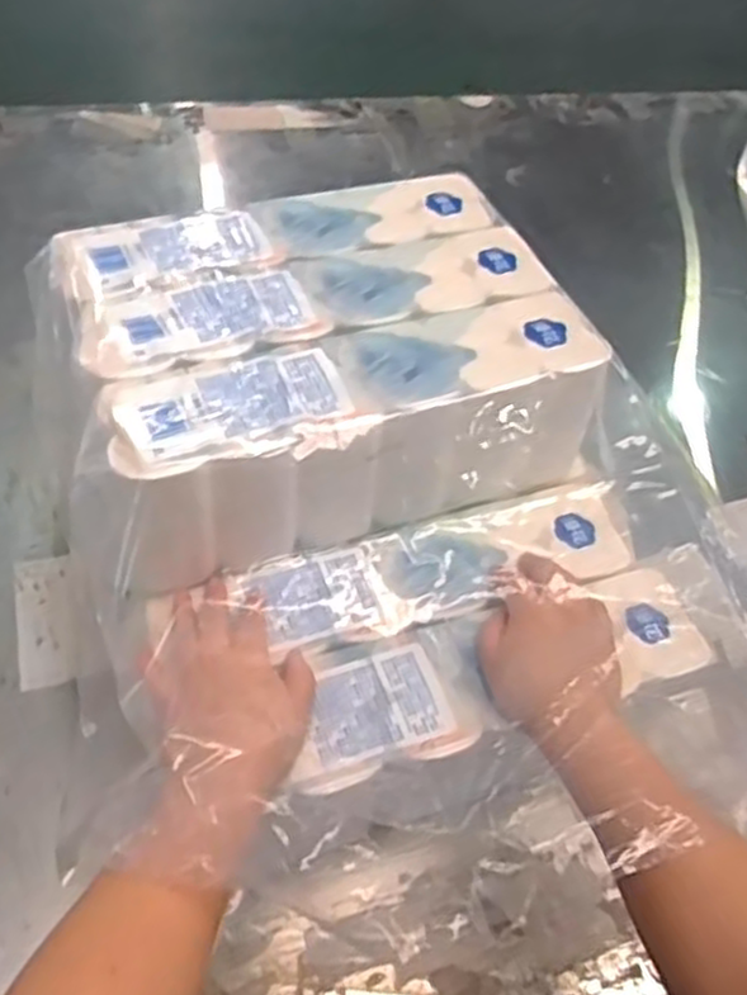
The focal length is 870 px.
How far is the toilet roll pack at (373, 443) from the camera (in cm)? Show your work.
Endpoints: (72, 501), (606, 381)
Physical size ≈ 41.5 cm
Size in the image = √((606 - 72)² + (501 - 381)²) = 547 px
Distance from the camera = focal length × physical size / size in the image = 870 × 41.5 / 547 = 66.0 cm
